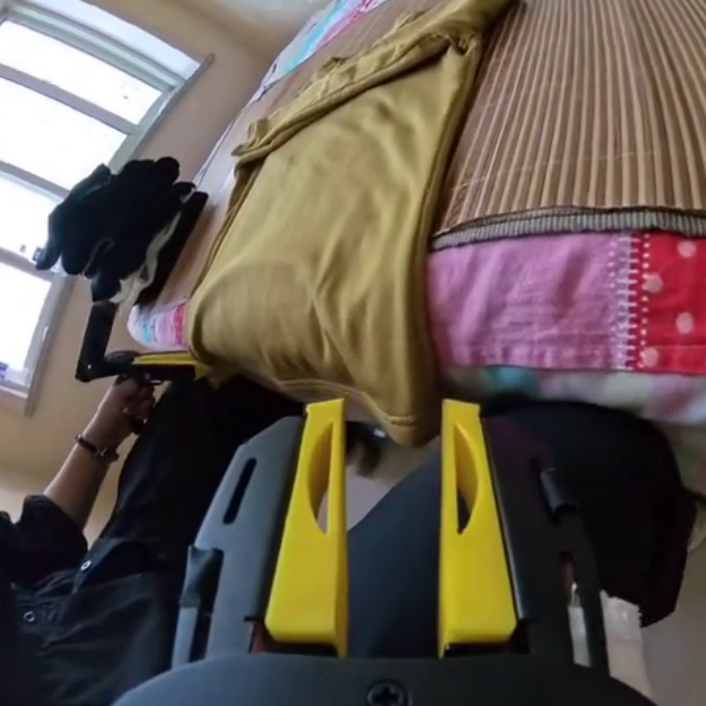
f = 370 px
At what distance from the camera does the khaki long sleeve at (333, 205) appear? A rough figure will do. Roughly 329 millimetres.
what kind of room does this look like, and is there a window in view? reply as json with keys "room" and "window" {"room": "bedroom", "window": true}
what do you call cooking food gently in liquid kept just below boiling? simmering
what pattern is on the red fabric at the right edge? pale polka dots
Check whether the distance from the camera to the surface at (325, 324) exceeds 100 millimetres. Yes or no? Yes.
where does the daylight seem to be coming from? the window on the left
